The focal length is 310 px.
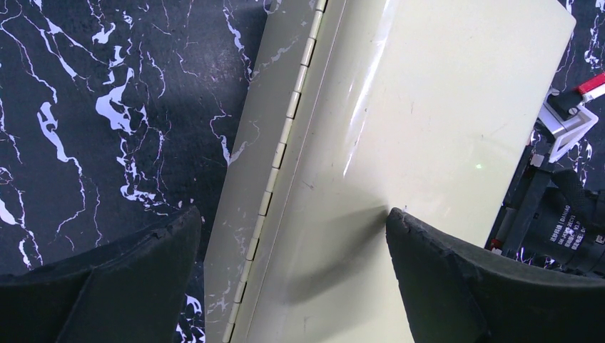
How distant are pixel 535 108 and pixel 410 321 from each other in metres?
0.149

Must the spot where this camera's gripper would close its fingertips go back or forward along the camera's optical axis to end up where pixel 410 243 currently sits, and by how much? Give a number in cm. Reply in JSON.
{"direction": "back", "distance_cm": 2.9}

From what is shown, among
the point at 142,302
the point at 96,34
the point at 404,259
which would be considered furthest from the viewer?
the point at 96,34

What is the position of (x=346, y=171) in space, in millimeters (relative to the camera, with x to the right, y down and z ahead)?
(21, -1, 133)

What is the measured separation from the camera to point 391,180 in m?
0.144

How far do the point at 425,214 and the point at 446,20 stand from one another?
0.093 metres

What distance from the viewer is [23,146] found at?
0.264 metres

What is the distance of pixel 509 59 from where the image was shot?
160 millimetres

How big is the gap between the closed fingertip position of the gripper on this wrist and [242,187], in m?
0.064

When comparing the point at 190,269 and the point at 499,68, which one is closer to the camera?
the point at 190,269

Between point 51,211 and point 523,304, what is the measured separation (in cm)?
35.2

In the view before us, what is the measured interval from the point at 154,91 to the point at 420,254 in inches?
10.52

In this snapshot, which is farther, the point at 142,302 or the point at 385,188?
the point at 385,188

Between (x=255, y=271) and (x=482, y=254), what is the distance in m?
0.097

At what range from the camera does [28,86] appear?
10.00 inches

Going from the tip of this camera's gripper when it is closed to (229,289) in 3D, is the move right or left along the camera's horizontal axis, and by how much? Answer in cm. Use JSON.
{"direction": "left", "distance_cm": 3.6}

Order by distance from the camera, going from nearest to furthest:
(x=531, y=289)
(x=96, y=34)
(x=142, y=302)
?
(x=531, y=289)
(x=142, y=302)
(x=96, y=34)

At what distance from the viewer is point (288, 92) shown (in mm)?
148

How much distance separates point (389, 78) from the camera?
0.424 ft

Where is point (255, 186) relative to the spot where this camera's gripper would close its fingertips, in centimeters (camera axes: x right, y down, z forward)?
(-2.0, -1.1, 2.1)

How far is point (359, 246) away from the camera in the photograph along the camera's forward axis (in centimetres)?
14.7

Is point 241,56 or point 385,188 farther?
point 241,56

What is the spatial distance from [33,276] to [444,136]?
6.35 inches

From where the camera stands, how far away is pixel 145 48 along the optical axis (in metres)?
0.272

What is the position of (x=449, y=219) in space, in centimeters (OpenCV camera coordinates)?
(8.6, 2.5, 17.2)

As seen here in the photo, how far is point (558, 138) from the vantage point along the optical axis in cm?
26.4

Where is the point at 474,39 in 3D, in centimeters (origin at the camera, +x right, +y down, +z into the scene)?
(8.4, -6.4, 14.5)
